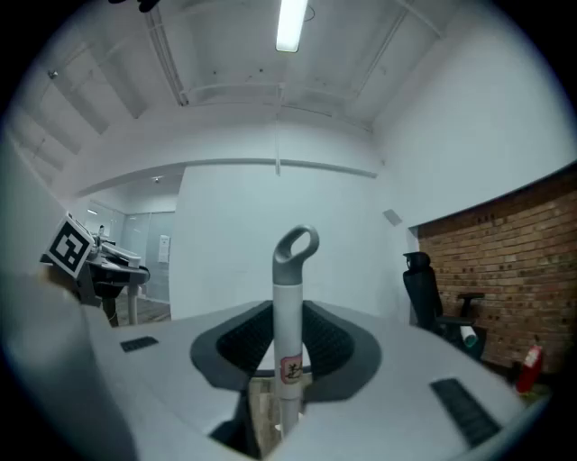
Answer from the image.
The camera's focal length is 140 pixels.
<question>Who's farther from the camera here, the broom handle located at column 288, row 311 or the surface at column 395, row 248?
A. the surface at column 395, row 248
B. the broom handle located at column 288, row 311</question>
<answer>A</answer>
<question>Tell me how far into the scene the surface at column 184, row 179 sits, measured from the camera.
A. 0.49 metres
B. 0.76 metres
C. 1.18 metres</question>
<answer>C</answer>
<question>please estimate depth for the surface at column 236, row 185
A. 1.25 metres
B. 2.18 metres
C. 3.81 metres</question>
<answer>A</answer>
